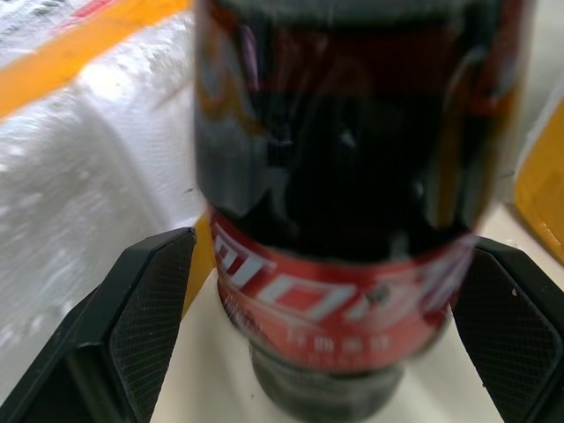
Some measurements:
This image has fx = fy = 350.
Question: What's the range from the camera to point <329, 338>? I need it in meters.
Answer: Approximately 0.061 metres.

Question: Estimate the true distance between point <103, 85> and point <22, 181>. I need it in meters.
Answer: Approximately 0.032 metres.

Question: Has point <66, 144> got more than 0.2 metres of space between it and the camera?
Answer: No.

